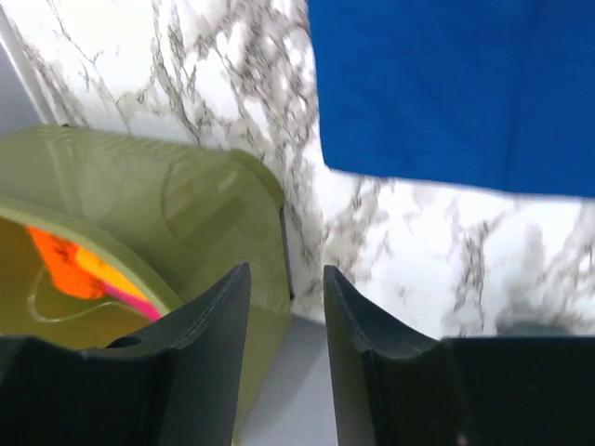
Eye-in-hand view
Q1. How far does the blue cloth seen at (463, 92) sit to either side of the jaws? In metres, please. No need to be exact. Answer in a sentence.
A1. With respect to the gripper tips, the lateral displacement of the blue cloth seen at (463, 92) is 0.11 metres right.

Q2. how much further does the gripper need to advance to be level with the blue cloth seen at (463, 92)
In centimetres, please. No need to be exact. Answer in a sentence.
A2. Along where the gripper points, the separation between its tips and the blue cloth seen at (463, 92) is 13 centimetres.

